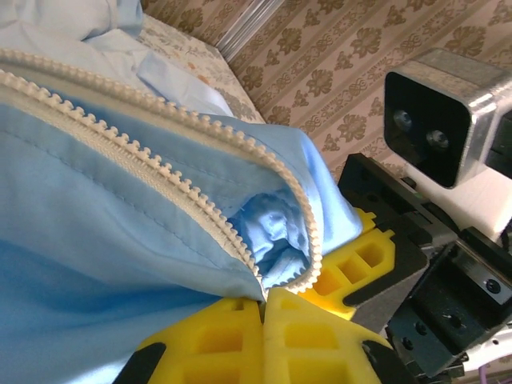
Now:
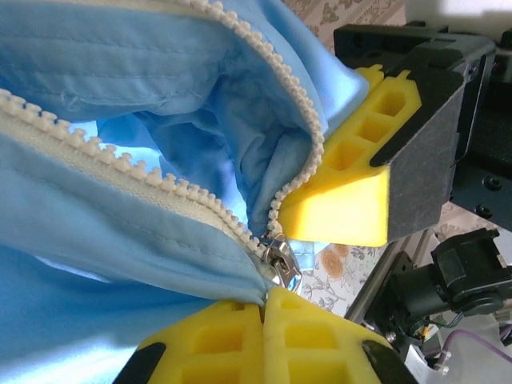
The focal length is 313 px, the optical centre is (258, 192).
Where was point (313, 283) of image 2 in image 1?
hidden
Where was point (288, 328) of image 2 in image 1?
on the gripper
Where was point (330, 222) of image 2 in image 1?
hidden
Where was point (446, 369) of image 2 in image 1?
out of view
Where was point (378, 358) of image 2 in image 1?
on the gripper
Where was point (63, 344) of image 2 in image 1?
out of view
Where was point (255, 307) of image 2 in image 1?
on the gripper
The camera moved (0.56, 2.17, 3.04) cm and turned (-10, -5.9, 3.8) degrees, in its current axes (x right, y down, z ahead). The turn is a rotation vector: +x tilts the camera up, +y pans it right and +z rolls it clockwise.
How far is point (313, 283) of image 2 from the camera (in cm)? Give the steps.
In image 1: hidden, so can't triangulate
Depth: about 35.5 cm
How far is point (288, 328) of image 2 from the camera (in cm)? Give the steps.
In image 1: it moves with the camera, so can't triangulate
Depth: about 7.0 cm
